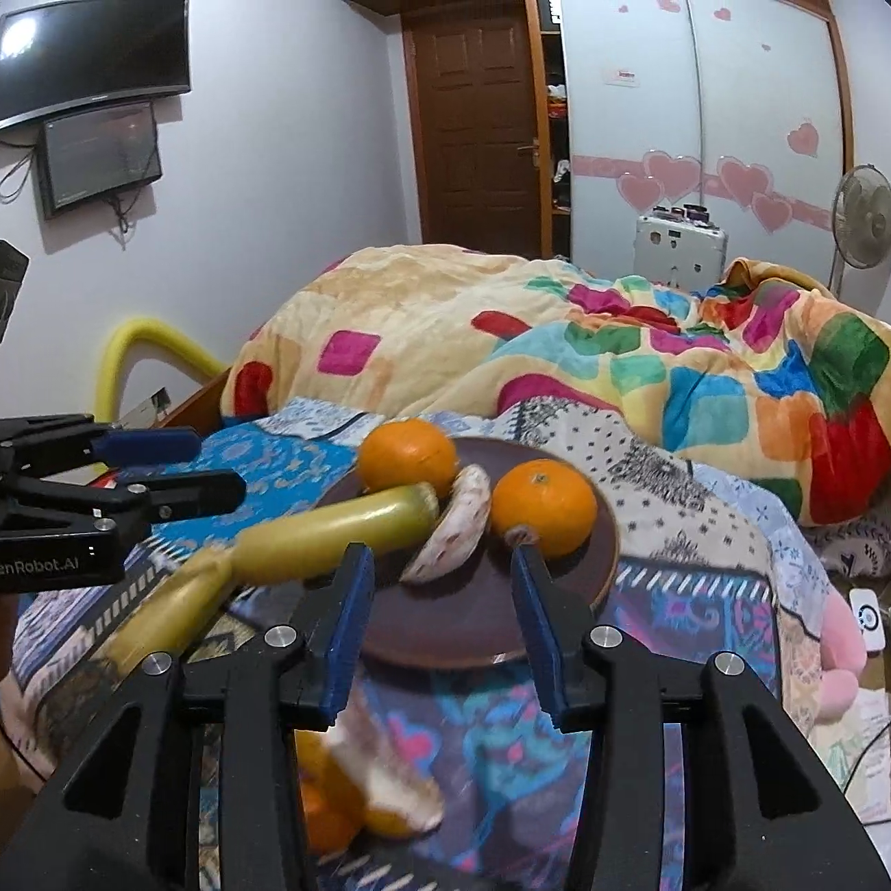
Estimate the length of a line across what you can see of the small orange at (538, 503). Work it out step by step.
Real span: about 6.0 cm
Edge pixels: (496, 486), (592, 526)
Span in pixels = sqrt((592 - 496)^2 + (526 - 486)^2) = 104 px
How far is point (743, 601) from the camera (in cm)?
19.6
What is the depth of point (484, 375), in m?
0.48
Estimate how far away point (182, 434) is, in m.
0.18
